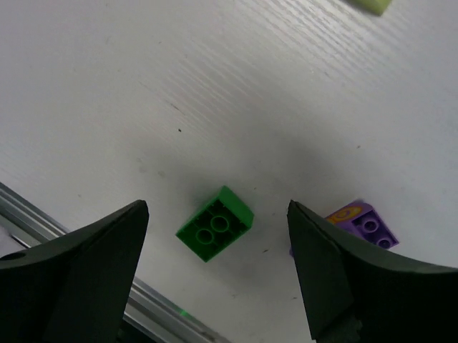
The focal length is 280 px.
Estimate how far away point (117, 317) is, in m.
0.112
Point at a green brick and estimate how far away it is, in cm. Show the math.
Position in the image: (223, 219)
Endpoints: (193, 250), (241, 201)
Span in the image = sqrt((241 - 193)^2 + (250 - 201)^2) = 69 px
Physical span ≈ 5.1 cm
Depth = focal length * physical span / span in the image = 280 * 5.1 / 69 = 20.7 cm
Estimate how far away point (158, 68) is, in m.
0.185
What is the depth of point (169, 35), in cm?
17.6
